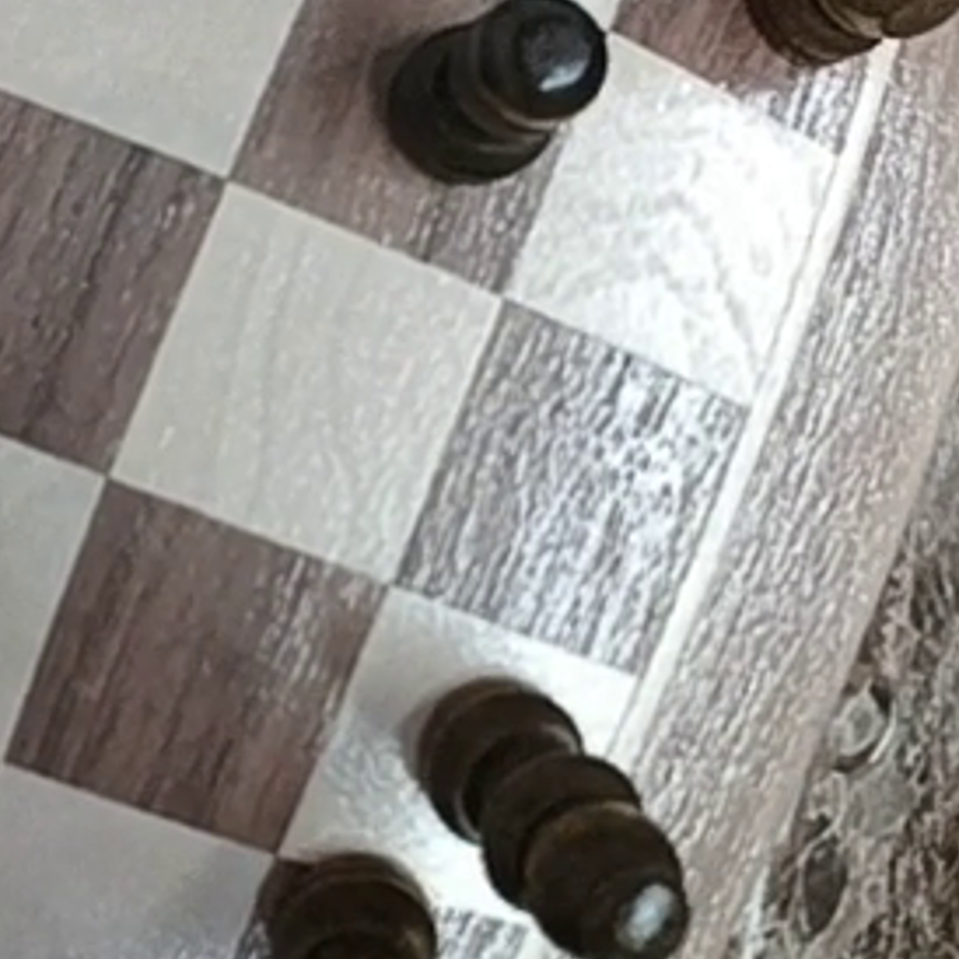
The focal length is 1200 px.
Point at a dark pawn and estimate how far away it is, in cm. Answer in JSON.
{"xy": [575, 855], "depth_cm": 8.5}
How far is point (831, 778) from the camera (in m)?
0.16
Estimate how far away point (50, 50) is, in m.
0.11
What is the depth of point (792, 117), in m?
0.12
